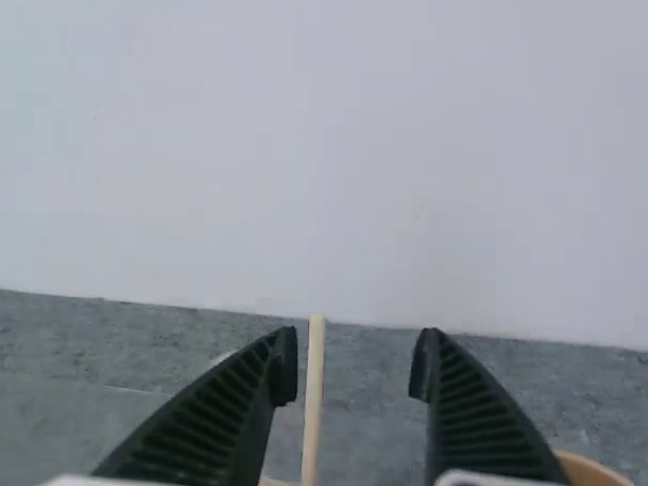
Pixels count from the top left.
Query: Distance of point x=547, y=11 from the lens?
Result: I'd say 12.7 inches.
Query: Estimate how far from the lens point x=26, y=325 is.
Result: Looks like 15.9 inches.
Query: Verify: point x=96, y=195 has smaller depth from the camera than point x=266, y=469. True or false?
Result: False.
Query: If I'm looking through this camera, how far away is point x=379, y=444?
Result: I'd say 13.1 inches.
